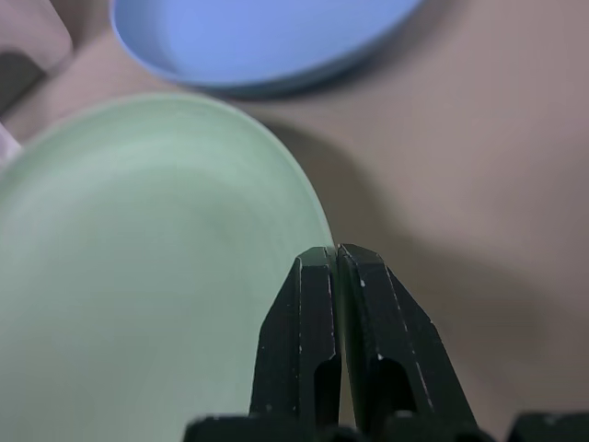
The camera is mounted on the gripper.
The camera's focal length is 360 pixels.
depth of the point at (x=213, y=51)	19 cm
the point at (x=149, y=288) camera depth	14 cm
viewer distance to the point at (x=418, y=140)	14 cm
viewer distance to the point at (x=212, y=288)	13 cm
